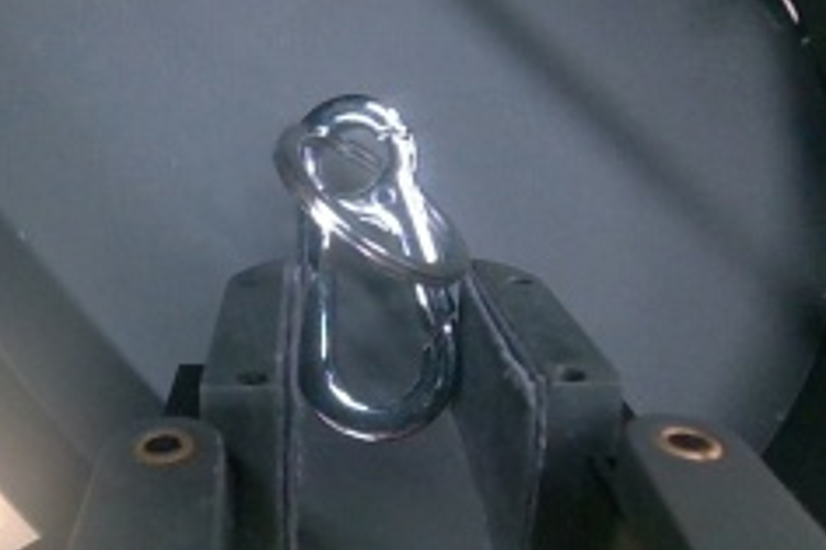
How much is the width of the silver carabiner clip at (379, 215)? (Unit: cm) 2.3 centimeters.
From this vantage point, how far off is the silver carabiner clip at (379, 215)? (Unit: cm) 10.7 centimeters.
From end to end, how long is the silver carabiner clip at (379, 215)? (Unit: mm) 50 millimeters.
